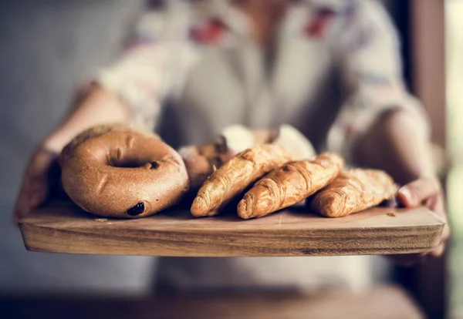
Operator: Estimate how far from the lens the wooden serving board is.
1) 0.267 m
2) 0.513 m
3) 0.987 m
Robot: 2
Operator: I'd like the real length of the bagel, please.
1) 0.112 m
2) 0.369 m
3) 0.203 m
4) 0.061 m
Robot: 1
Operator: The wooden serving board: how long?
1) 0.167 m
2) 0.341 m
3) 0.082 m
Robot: 2
